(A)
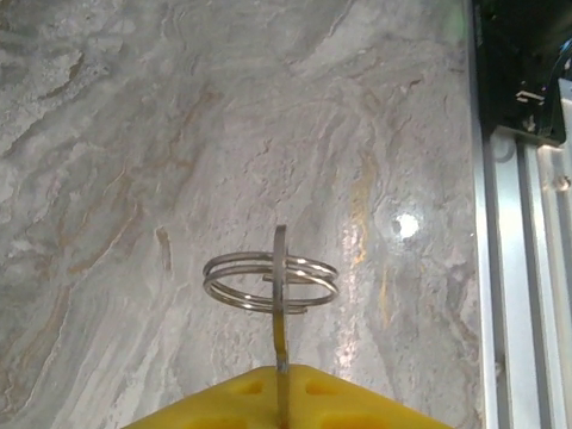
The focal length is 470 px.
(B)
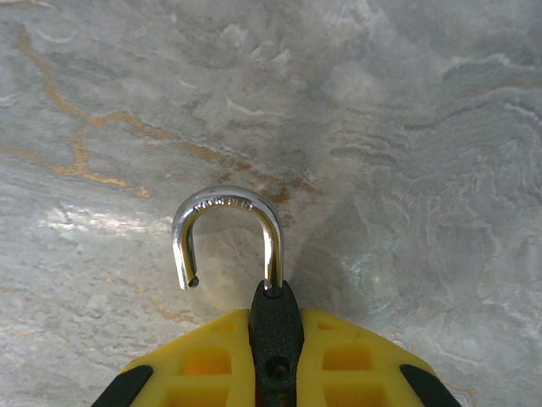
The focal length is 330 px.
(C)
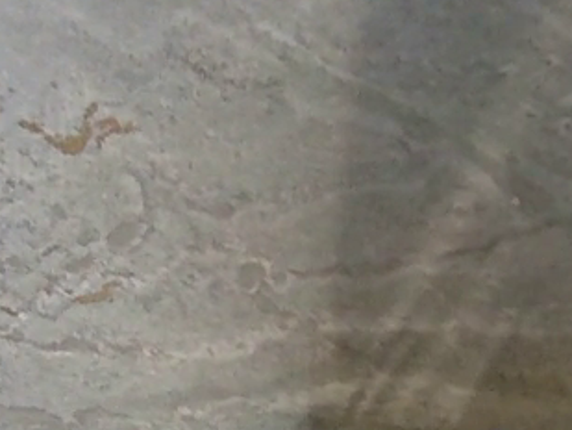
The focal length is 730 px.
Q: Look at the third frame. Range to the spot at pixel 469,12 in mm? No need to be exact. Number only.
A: 69
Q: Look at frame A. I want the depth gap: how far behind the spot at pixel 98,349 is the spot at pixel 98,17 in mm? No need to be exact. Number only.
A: 66
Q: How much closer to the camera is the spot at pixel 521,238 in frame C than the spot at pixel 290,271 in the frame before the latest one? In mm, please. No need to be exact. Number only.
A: 23
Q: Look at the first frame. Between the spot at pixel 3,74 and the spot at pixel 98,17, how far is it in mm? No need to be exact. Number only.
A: 69
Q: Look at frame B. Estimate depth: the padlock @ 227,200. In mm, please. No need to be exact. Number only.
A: 78
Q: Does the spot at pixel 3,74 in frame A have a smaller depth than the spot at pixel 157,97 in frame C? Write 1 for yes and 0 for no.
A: 0
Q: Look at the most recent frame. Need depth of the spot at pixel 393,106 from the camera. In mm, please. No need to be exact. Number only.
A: 74
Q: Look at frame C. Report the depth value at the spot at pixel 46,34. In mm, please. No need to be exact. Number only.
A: 88
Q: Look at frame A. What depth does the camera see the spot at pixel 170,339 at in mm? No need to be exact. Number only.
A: 238
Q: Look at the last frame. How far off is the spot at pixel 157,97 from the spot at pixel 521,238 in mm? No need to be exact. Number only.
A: 43
